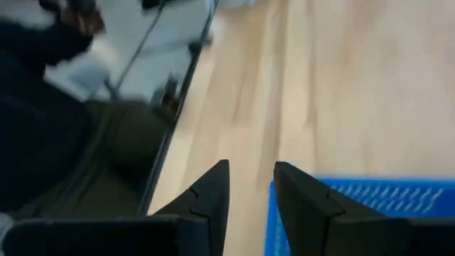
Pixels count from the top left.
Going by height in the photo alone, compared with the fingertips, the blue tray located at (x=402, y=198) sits lower.
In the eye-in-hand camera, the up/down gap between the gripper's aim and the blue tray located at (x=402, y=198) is 72mm down.
